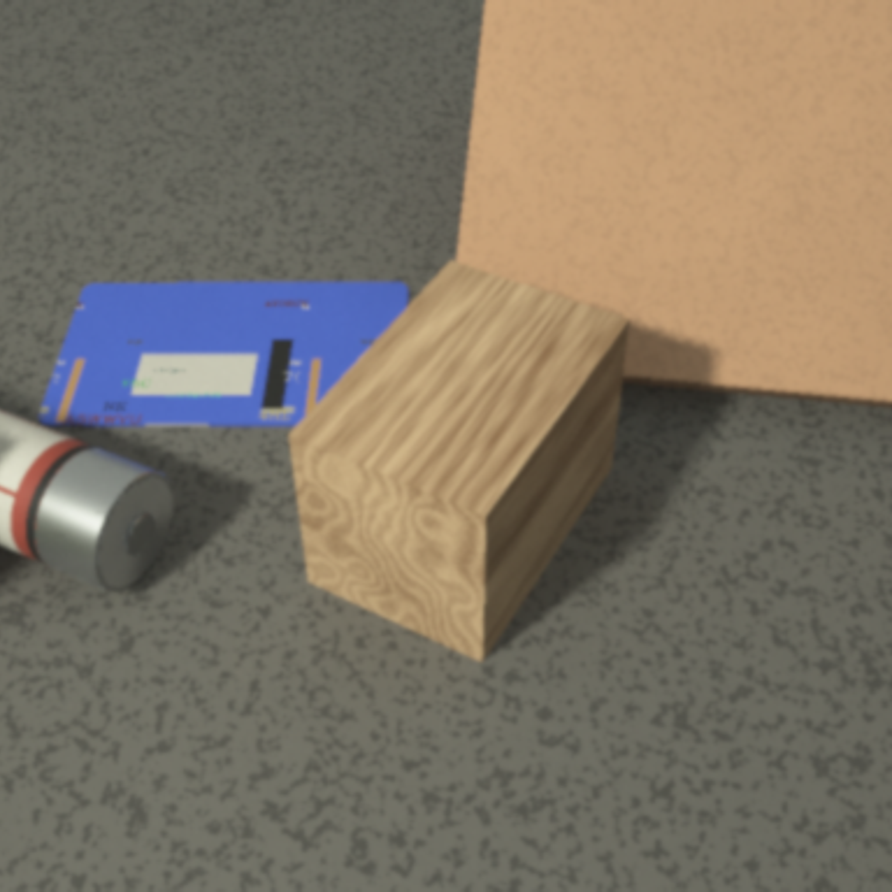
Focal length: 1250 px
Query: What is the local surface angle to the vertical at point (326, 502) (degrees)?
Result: About 0 degrees.
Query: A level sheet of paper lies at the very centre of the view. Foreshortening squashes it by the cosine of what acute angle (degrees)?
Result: About 45 degrees.
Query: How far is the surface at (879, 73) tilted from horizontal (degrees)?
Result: About 41 degrees.
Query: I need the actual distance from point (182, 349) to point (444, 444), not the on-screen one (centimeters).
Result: About 10.9 cm.
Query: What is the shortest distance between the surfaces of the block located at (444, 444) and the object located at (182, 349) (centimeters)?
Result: About 0.8 cm.
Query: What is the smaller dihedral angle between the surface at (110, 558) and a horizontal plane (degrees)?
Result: About 90 degrees.
